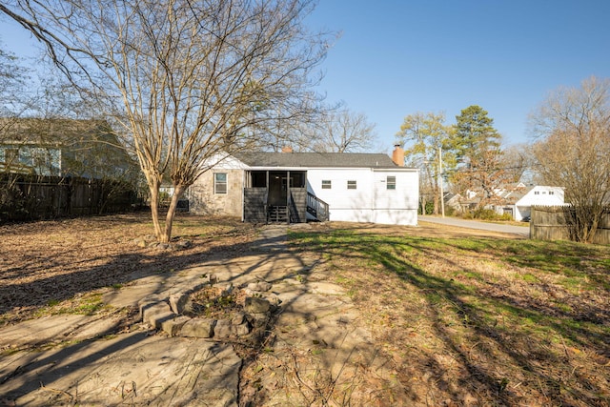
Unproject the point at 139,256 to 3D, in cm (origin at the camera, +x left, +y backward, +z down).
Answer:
(389, -747, 126)

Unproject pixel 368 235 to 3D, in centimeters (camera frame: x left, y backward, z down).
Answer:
(-222, -1113, 114)

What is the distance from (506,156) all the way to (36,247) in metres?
43.9

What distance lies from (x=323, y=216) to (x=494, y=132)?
3356cm

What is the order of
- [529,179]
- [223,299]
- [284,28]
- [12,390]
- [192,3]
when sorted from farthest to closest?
[529,179] > [284,28] > [192,3] > [223,299] > [12,390]

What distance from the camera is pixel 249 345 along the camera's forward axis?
3217 mm

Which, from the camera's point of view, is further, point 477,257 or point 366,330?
point 477,257

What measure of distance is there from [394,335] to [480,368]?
2.80 ft

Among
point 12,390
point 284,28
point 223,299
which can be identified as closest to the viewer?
point 12,390

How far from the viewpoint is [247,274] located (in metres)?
5.84

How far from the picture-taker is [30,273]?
18.9 ft

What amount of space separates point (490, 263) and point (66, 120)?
14864 millimetres

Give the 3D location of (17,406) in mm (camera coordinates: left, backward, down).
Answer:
(2020, -2230, 1427)

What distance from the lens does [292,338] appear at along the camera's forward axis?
3.37 metres

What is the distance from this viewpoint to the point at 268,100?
8297 mm

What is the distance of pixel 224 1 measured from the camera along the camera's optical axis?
6.29 meters

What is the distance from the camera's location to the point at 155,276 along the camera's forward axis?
225 inches

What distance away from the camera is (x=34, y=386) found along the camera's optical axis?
8.05ft

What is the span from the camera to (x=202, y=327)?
3361mm

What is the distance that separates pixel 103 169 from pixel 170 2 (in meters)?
14.2

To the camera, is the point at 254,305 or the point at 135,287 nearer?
the point at 254,305

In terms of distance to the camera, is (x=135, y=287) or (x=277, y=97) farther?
(x=277, y=97)

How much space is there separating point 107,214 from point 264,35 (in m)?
15.0
